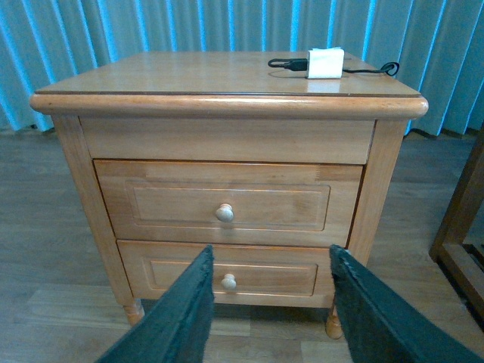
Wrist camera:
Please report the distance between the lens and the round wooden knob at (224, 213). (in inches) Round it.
17 inches.
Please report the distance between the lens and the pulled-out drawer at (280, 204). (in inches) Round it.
17 inches.
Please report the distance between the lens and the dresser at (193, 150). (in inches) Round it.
15 inches.
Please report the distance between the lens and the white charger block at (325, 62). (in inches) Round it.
16 inches.
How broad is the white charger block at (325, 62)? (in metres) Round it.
0.05 metres.
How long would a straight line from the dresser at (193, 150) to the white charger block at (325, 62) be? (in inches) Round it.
8 inches.
